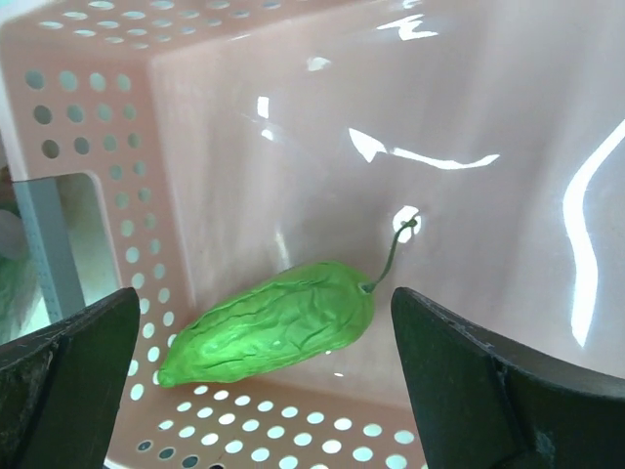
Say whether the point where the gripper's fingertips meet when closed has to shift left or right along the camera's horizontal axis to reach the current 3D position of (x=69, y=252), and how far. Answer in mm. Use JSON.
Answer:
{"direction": "left", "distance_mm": 97}

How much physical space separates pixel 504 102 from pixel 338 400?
163mm

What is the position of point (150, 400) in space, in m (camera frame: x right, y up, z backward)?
(-0.091, -0.093, -0.228)

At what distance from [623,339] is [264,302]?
0.147m

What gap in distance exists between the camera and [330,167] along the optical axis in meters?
0.201

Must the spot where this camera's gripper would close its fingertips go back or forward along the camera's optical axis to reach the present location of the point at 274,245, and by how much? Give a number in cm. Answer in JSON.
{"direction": "forward", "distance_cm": 7.6}

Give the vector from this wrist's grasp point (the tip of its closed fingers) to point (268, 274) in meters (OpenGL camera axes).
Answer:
(-0.008, 0.000, -0.082)

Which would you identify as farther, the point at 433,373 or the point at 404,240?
the point at 404,240

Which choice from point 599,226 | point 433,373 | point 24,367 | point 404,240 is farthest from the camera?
point 404,240

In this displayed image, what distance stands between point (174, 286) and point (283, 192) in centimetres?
9.0

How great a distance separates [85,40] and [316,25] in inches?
4.03

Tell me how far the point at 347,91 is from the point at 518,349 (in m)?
0.132

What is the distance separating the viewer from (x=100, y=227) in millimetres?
202

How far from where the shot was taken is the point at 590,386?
70mm

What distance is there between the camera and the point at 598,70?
0.503 feet

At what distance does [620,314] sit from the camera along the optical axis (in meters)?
0.169

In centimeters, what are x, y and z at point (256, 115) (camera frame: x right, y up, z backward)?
(-2.8, 5.9, -20.9)

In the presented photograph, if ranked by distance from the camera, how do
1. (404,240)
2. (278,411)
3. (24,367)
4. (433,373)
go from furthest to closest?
(278,411) → (404,240) → (433,373) → (24,367)

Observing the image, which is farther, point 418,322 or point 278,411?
point 278,411

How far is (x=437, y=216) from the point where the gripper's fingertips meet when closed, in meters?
0.085

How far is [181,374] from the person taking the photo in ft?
0.740

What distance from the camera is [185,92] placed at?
8.72 inches

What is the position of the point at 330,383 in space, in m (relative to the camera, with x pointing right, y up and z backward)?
(0.009, -0.082, -0.234)

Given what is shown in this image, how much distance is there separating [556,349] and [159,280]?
0.196 metres

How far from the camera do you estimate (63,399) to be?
8.8cm

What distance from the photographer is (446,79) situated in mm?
172

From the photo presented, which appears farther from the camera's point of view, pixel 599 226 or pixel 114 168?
pixel 114 168
